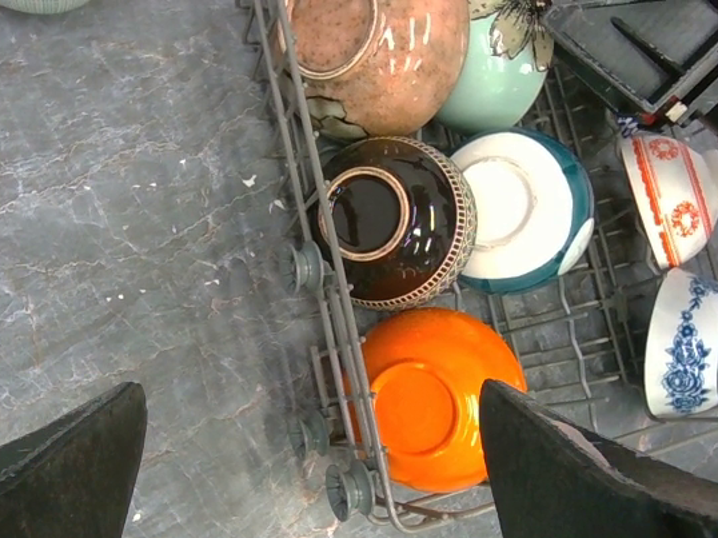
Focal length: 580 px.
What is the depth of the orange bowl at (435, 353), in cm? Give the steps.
Physical size ≈ 10.3 cm
Edge pixels: (429, 309), (471, 484)
Size in the image = √((471 − 429)² + (484 − 309)²) = 180 px
Distance from the camera = focal length × physical size ÷ size in the image = 580 × 10.3 ÷ 180 = 33.2 cm
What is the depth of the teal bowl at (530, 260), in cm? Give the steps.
Physical size ≈ 10.1 cm
Edge pixels: (520, 128), (529, 289)
Size in the image = √((529 − 520)² + (289 − 128)²) = 161 px
Distance from the camera = focal length × physical size ÷ size in the image = 580 × 10.1 ÷ 161 = 36.4 cm
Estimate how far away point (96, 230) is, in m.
0.357
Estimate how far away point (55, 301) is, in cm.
34.3
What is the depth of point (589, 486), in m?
0.088
